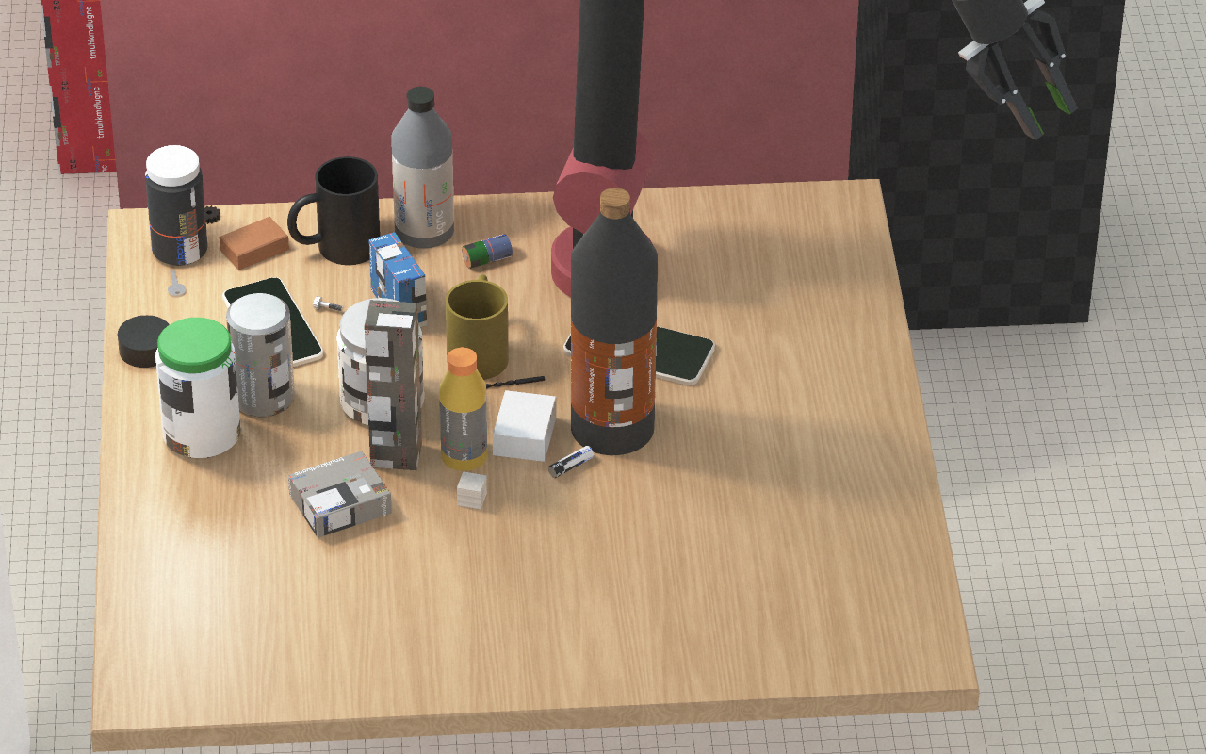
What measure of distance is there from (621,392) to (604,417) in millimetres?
38

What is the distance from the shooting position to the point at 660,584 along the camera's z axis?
4.013 m

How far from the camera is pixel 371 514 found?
13.368 ft

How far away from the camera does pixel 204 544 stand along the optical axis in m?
4.053

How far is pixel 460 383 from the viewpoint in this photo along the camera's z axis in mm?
4067

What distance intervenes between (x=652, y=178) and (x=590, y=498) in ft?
2.749

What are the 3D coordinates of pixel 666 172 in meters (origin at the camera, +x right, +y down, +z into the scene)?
(0.077, -0.250, 4.852)

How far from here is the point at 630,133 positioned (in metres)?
4.219

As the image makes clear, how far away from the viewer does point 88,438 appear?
544.3cm

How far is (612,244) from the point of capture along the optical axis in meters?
3.991

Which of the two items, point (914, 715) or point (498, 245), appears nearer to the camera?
point (498, 245)

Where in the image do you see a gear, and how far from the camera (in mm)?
(212, 214), 4436 mm

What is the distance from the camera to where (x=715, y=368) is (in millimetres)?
4260

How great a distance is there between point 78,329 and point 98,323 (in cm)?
2.9

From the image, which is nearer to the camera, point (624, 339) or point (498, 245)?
point (624, 339)

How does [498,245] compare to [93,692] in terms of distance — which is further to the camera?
[498,245]

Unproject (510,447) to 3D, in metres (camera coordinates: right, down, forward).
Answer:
(-0.097, 0.073, 4.142)

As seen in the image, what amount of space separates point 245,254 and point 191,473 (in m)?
0.333
